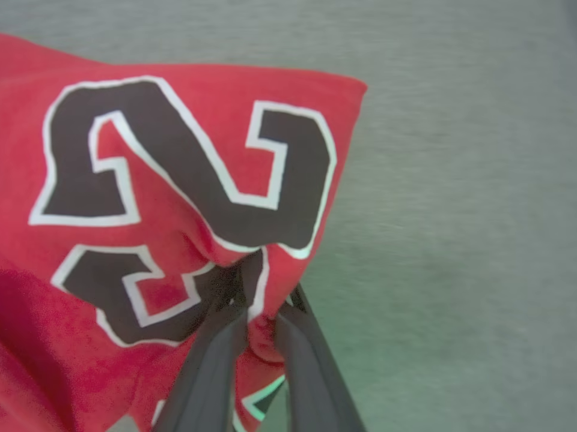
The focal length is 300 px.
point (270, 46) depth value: 15 cm
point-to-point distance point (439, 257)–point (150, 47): 18 cm
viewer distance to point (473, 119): 17 cm
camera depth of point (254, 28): 16 cm
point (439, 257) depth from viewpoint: 16 cm
